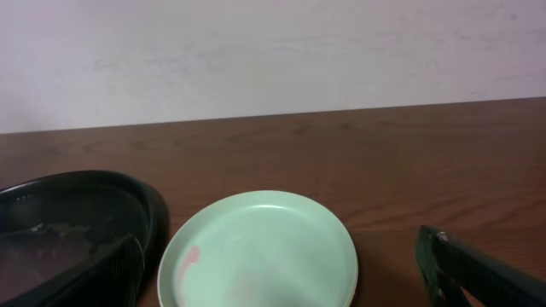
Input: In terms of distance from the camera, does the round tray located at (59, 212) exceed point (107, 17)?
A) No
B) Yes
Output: A
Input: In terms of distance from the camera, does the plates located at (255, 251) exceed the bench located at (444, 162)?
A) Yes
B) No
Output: B
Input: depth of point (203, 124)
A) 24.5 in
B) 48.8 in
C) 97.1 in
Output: A
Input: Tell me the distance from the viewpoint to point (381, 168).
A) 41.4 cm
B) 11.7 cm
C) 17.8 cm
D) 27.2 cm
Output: A
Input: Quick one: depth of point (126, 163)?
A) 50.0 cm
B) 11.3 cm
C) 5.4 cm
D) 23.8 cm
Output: A
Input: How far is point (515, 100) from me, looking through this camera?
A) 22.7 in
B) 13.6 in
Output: A
